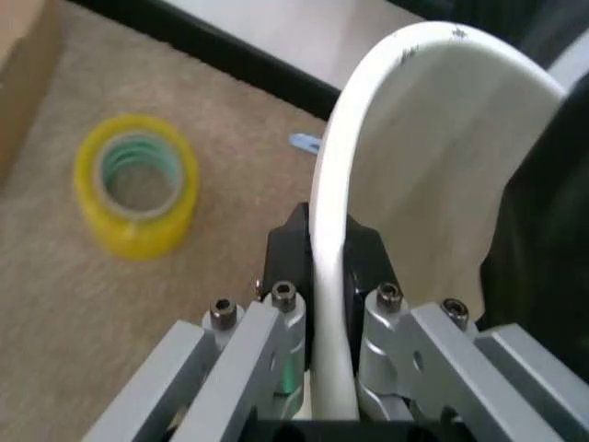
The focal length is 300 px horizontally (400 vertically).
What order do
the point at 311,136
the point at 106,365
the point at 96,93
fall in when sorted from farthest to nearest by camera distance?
the point at 311,136 → the point at 96,93 → the point at 106,365

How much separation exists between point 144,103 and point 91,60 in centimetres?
8.3

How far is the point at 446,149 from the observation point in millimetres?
209

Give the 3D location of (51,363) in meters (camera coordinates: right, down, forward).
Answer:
(-0.231, 0.101, 0.284)

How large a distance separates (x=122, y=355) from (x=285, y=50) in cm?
38.2

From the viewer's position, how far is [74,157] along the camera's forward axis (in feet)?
1.176

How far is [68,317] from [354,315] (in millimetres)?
326

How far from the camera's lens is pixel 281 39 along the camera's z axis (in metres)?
0.454

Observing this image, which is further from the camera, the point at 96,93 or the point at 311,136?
the point at 311,136

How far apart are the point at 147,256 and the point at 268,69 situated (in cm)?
28.6

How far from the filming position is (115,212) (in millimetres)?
316

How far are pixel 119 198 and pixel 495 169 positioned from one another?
0.382 meters

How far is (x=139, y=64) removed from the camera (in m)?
0.437

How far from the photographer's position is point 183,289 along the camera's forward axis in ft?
1.144

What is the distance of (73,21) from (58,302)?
309 millimetres

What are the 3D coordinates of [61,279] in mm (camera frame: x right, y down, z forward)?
(-242, 44, 310)

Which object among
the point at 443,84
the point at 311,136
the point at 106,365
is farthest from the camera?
the point at 311,136

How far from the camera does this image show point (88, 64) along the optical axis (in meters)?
0.408

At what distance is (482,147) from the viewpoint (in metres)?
0.205

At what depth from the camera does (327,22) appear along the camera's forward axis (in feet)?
1.425

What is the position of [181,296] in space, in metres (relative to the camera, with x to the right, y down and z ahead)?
(-0.128, 0.064, 0.345)

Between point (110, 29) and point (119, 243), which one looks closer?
point (119, 243)

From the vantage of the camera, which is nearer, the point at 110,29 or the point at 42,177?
the point at 42,177
